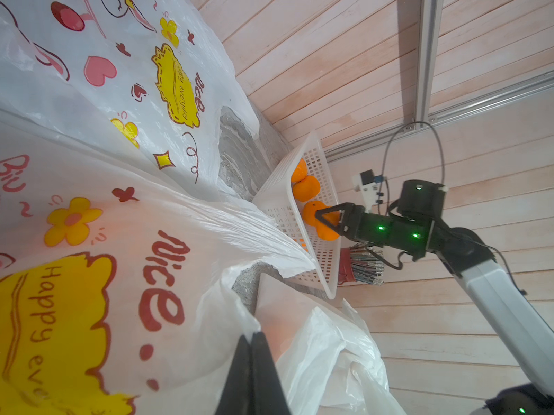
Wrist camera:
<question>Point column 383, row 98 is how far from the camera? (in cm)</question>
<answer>roughly 69.2 cm</answer>
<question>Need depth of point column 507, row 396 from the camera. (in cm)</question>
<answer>roughly 40.1 cm</answer>
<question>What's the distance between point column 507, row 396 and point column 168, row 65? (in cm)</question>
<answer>roughly 68.7 cm</answer>
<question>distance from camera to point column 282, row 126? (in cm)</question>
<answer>roughly 72.5 cm</answer>
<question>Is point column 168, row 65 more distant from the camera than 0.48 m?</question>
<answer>no</answer>
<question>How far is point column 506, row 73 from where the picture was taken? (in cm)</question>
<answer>roughly 66.9 cm</answer>
